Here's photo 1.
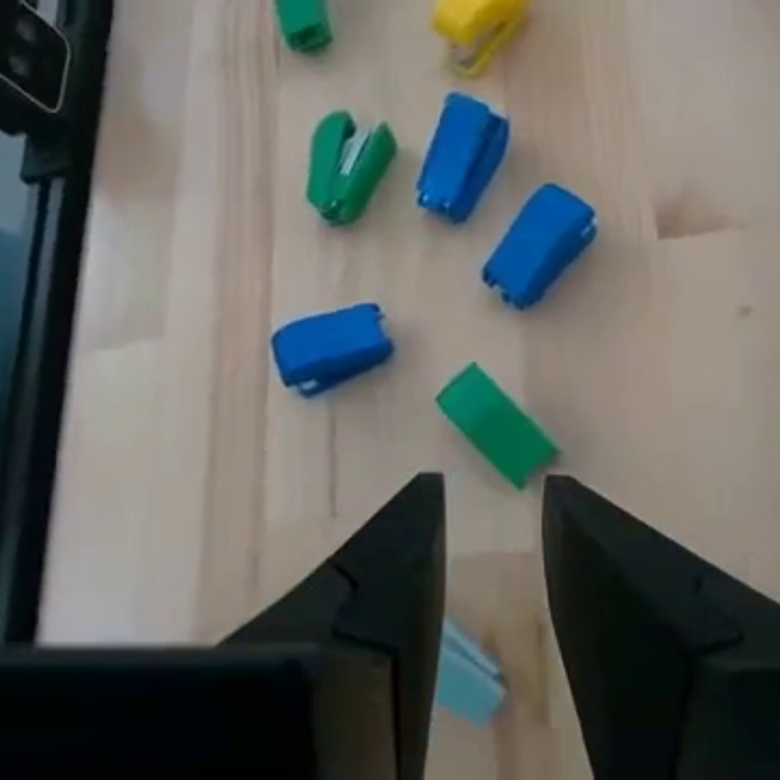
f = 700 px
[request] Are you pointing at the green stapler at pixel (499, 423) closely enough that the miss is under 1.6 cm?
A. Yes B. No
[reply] B
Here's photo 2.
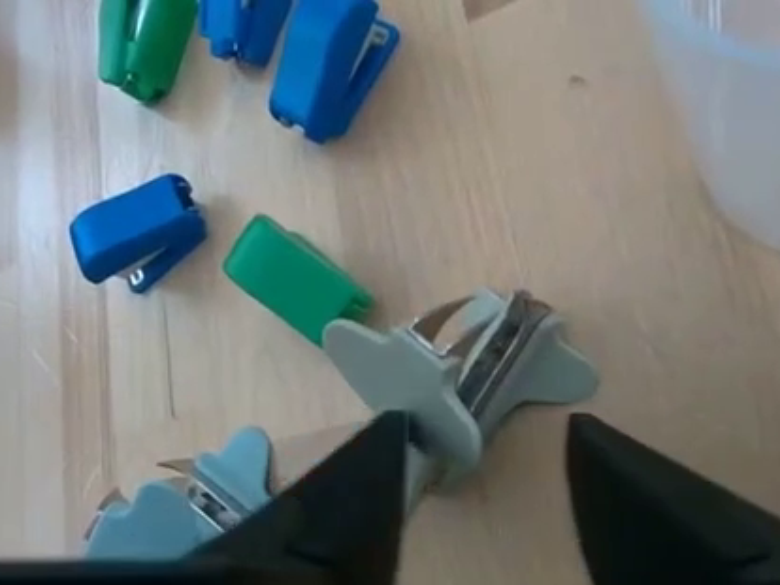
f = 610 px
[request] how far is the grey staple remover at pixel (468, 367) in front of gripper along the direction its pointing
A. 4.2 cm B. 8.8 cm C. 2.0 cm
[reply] C
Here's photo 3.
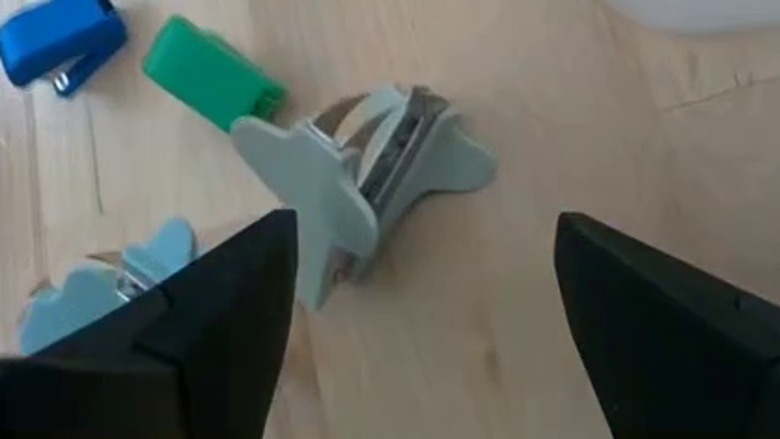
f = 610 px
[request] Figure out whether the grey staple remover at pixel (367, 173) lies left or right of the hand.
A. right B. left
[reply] B
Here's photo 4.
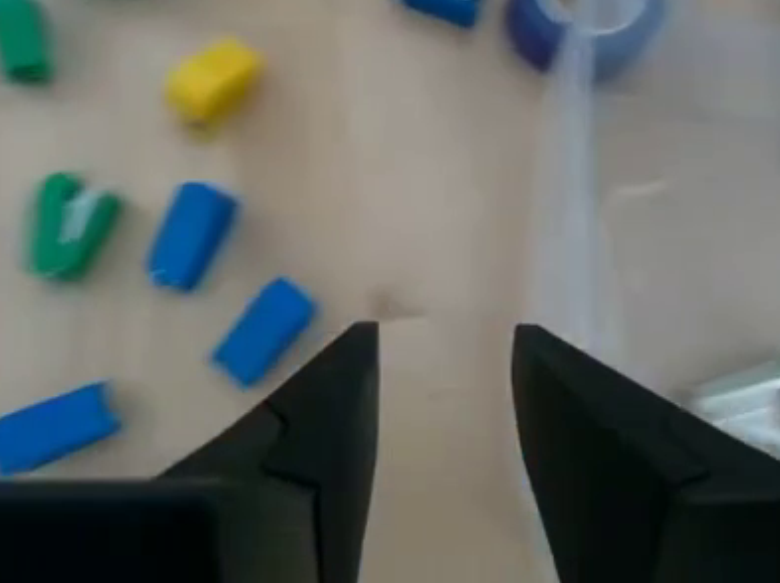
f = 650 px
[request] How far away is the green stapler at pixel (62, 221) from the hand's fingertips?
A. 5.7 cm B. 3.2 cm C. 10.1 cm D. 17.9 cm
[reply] D
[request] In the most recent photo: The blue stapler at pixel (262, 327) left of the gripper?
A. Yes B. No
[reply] A
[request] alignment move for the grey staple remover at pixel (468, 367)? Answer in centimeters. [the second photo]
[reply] 0.5 cm left, 0.6 cm up
